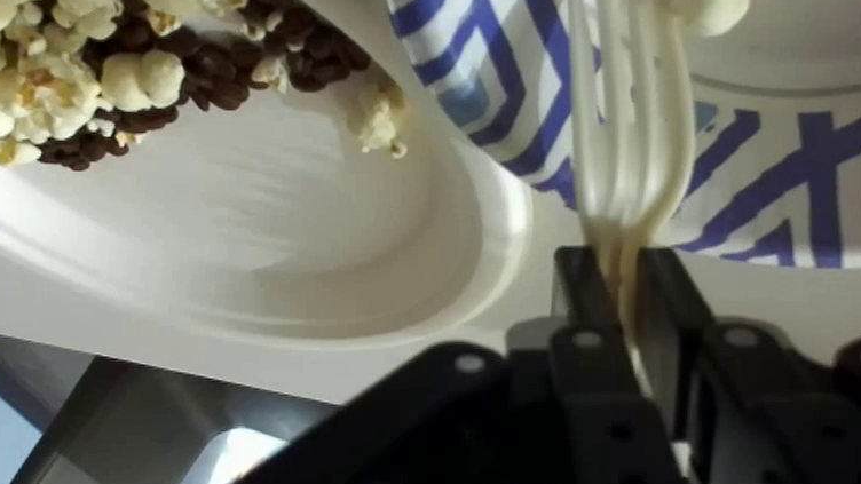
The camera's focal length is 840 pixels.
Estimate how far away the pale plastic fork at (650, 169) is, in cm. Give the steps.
Physical size ≈ 2.3 cm
Edges: (575, 174), (692, 167)
Size in pixels = √((692 - 575)² + (174 - 167)²) = 117 px
Distance from the camera = focal length × physical size / size in pixels = 840 × 2.3 / 117 = 16.5 cm
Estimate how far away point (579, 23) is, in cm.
17.4
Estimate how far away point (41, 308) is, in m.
0.408
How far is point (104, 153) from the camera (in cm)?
26.8
